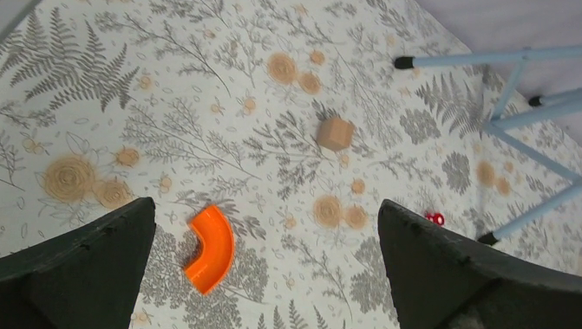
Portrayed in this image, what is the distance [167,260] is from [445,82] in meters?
0.473

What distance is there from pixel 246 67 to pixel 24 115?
232mm

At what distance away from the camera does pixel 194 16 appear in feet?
1.368

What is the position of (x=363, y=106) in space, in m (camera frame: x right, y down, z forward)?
(0.096, -0.078, 0.503)

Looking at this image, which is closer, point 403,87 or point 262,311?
point 262,311

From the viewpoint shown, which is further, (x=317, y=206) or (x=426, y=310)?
(x=317, y=206)

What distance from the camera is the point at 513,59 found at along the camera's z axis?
1.456 ft

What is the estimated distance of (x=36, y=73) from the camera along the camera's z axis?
0.337 m

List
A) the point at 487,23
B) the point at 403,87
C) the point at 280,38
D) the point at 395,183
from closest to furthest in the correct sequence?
the point at 280,38
the point at 395,183
the point at 403,87
the point at 487,23

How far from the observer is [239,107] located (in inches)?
16.69

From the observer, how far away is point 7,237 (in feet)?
1.009

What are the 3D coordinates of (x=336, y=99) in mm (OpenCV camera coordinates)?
(57, -83, 485)

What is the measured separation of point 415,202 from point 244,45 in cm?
30.5

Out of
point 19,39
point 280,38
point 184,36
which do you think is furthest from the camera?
point 280,38

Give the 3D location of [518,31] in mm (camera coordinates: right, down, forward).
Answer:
(338, -199, 569)

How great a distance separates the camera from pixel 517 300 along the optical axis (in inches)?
2.64

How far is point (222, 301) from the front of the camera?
38.1cm

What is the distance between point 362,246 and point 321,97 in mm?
193

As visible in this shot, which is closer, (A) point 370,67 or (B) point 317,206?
(B) point 317,206

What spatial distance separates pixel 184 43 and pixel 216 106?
7.9 centimetres

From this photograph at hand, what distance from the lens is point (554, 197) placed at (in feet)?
1.544

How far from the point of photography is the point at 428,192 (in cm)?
52.7

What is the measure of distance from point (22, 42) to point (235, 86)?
0.701 ft
